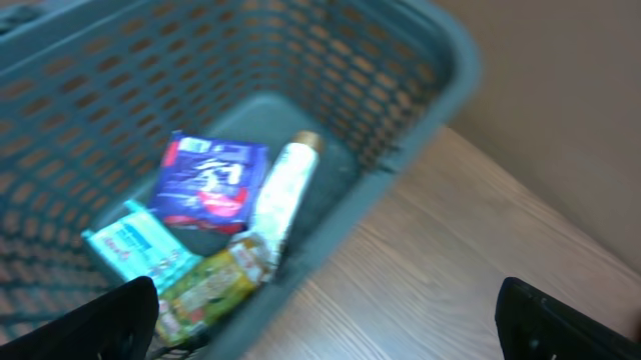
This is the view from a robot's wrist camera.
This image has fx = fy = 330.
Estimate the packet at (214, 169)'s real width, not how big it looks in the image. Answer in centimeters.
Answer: Around 12.3 cm
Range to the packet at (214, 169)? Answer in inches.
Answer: Around 16.2 in
